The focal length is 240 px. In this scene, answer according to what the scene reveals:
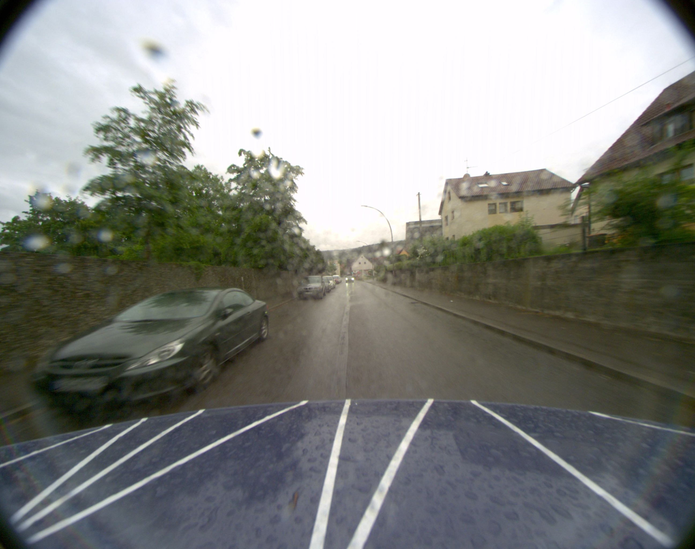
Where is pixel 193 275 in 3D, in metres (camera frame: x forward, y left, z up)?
(9.55, 6.06, 0.06)

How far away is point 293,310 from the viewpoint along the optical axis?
40.9 ft

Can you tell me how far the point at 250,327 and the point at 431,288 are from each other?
47.7 feet

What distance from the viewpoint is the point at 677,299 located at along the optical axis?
4273mm

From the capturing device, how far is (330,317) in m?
9.70

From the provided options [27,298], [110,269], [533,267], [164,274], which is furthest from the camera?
[164,274]

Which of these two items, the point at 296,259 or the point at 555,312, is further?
the point at 296,259

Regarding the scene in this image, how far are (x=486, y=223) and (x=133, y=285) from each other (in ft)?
92.1

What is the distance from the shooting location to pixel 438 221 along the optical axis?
44.9 metres

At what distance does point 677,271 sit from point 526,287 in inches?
146

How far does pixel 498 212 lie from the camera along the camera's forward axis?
2527cm

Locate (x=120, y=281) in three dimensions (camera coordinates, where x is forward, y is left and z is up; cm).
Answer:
(669, 626, -11)

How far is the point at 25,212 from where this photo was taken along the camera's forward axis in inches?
1115

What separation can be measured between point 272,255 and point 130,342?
1445cm

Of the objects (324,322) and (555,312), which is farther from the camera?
(324,322)

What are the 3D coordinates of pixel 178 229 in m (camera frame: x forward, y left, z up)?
(8.40, 5.86, 1.63)

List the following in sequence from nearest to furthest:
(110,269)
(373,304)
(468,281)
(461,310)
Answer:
1. (110,269)
2. (461,310)
3. (468,281)
4. (373,304)

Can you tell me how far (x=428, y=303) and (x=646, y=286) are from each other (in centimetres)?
800

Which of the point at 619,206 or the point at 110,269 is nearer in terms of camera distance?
the point at 619,206

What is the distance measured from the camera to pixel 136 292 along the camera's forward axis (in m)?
7.16

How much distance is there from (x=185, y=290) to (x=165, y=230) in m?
2.32

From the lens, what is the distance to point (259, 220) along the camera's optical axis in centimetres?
1560

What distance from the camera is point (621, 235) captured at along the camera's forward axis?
5.66m
